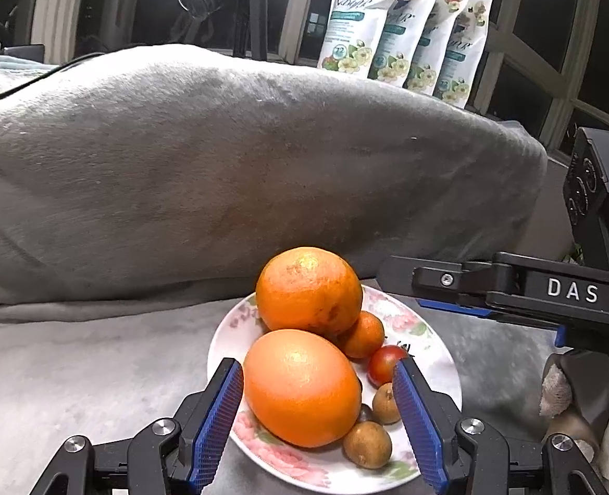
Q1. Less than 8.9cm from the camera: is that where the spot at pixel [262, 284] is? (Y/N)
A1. N.

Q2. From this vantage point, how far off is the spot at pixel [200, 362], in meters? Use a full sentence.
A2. The z-distance from the camera to the spot at pixel [200, 362] is 0.216m.

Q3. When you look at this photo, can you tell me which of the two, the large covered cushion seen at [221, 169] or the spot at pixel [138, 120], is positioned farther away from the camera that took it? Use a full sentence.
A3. In this photo, of the large covered cushion seen at [221, 169] and the spot at pixel [138, 120], the more distant one is the large covered cushion seen at [221, 169].

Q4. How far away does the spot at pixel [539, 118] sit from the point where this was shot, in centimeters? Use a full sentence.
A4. Measured from the camera, the spot at pixel [539, 118] is 134.4cm away.

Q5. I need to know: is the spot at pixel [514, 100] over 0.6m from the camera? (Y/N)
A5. Y.

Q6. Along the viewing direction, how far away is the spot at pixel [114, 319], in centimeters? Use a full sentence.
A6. From the lens, the spot at pixel [114, 319] is about 23.1cm away.

